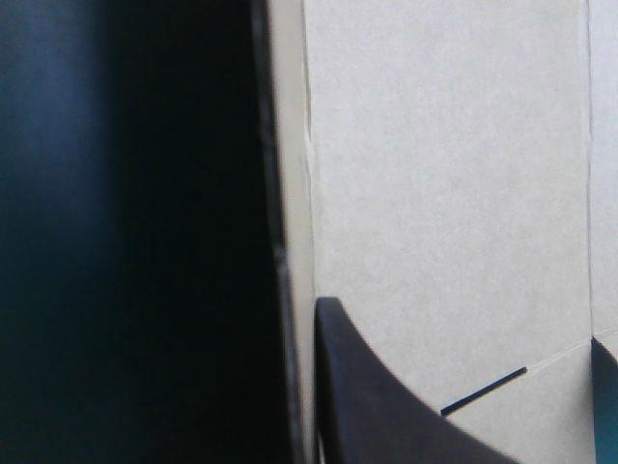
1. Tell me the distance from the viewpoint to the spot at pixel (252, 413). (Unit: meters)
0.070
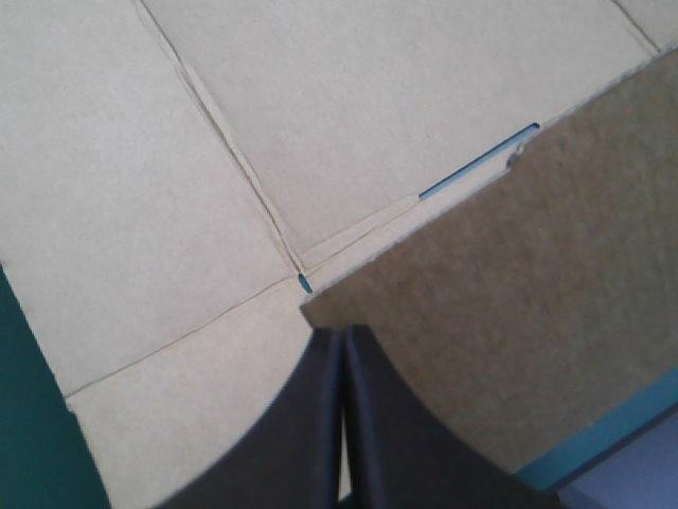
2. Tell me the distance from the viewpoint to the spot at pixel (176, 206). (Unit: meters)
0.338
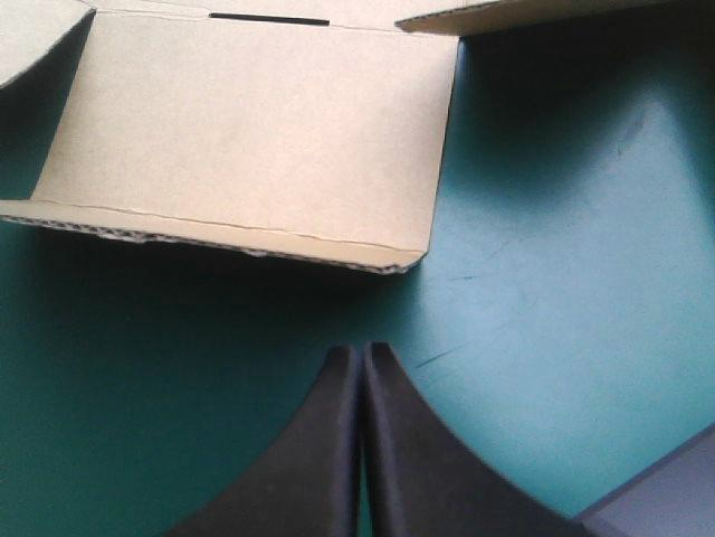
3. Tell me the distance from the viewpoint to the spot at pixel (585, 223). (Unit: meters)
0.215
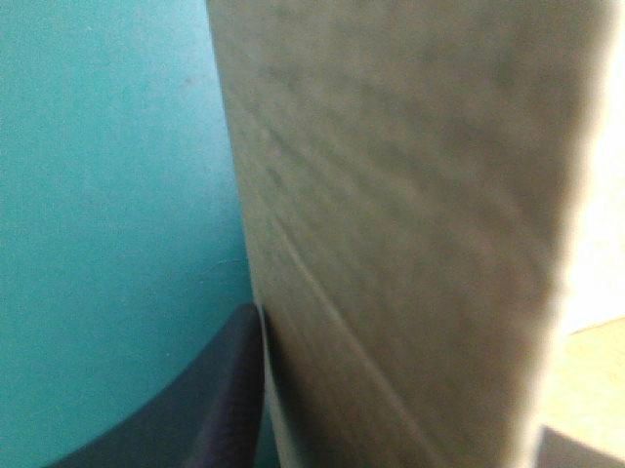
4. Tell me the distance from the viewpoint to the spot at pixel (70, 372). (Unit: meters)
0.223
